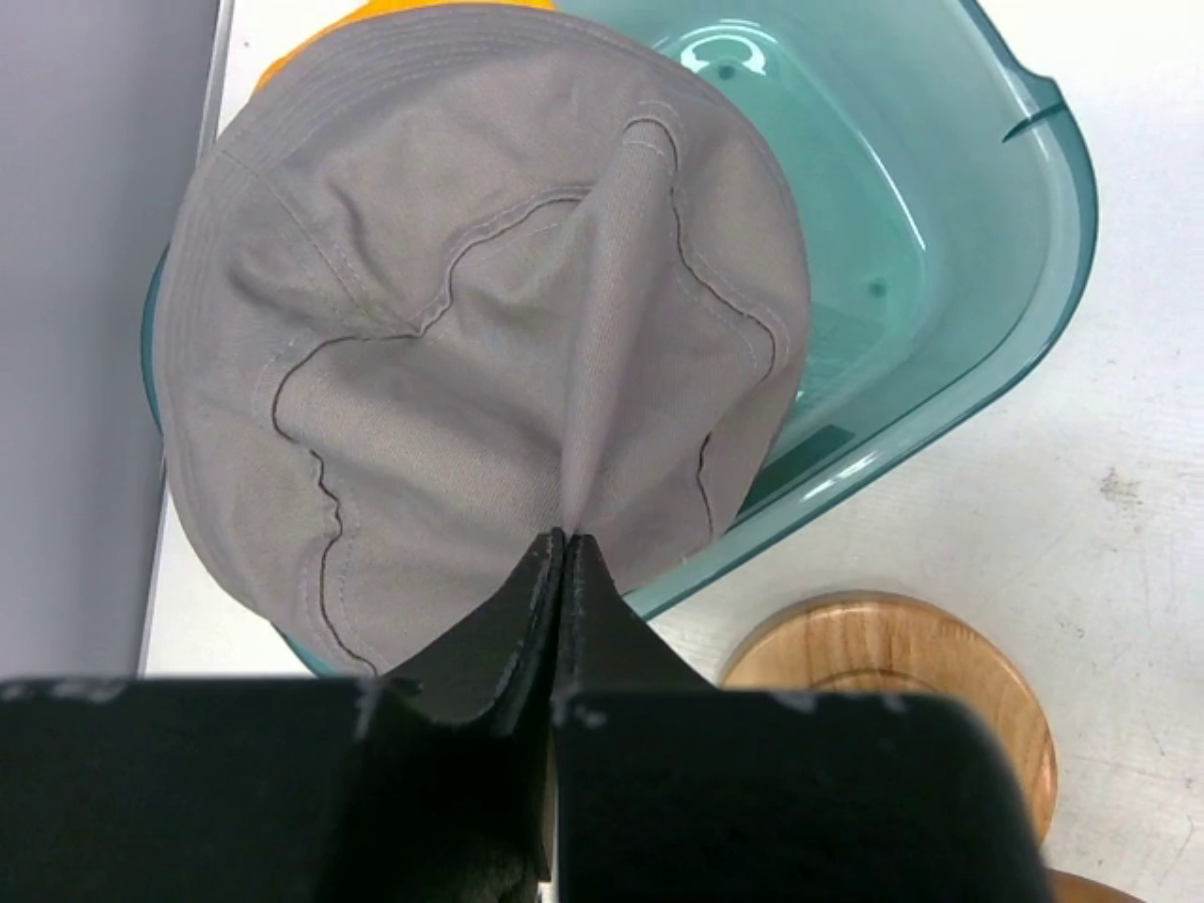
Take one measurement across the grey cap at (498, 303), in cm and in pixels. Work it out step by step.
Real size ~ 17.2 cm
Edge pixels: (162, 414), (795, 207)
Size in the image = sqrt((795 - 162)**2 + (414 - 207)**2) = 666 px
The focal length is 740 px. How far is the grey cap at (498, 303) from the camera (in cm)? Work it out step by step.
Distance from the camera = focal length * real size / size in the image = 740 * 17.2 / 666 = 19.1 cm
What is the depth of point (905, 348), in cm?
34.3
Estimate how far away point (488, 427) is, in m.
0.168
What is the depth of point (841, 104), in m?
0.341
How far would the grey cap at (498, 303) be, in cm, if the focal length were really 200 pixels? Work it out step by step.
Distance from the camera = focal length * real size / size in the image = 200 * 17.2 / 666 = 5.2 cm
